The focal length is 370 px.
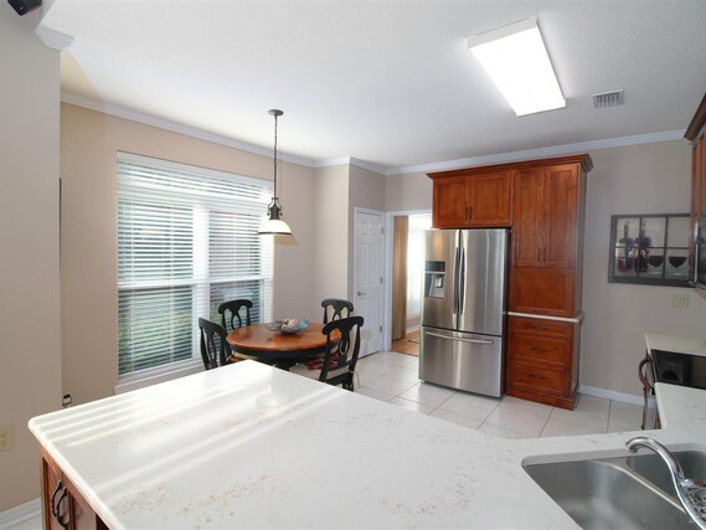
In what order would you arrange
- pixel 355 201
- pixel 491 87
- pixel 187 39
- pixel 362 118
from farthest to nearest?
pixel 355 201, pixel 362 118, pixel 491 87, pixel 187 39

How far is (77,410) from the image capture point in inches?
53.4

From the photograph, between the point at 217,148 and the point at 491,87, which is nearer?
the point at 491,87

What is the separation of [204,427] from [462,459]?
81cm

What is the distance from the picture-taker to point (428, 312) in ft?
13.3

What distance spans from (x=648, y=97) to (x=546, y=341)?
219 cm

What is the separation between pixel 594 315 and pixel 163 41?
4.38 m

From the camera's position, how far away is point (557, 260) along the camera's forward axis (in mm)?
3490

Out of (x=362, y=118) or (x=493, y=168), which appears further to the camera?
(x=493, y=168)

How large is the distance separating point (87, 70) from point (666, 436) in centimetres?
361

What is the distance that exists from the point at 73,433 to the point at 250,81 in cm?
228

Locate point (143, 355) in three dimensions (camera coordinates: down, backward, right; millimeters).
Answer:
(827, -3383, -1910)

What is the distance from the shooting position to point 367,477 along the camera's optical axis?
37.0 inches

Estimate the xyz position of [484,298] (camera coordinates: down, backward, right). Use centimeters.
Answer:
(34, -370, 134)

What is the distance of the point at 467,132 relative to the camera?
352 centimetres

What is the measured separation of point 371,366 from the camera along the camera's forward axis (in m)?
4.75

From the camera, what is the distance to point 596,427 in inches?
123

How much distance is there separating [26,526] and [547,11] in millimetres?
3787

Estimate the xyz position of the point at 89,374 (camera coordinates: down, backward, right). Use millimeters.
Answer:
(881, -3000, -2121)

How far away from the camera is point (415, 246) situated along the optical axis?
6682 mm

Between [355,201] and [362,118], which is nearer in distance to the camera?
[362,118]

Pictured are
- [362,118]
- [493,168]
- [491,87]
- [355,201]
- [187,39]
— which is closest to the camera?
[187,39]

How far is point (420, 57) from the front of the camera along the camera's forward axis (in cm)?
217
